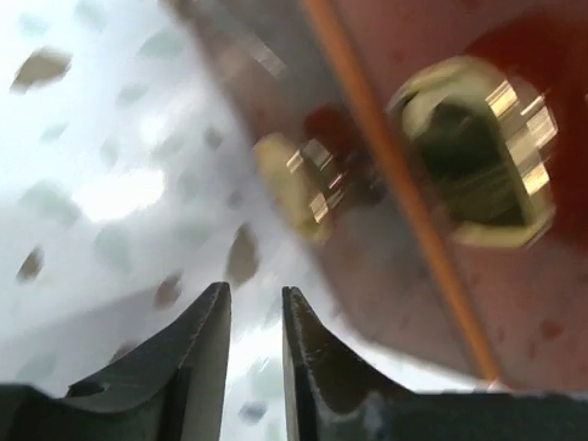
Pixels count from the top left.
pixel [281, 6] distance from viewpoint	13.1 cm
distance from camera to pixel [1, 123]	15.4 cm
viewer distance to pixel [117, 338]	17.0 cm
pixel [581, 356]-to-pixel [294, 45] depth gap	2.2 cm
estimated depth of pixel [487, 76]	8.3 cm
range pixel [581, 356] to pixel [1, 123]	18.3 cm
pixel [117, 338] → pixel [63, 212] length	4.9 cm
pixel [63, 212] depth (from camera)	16.2 cm
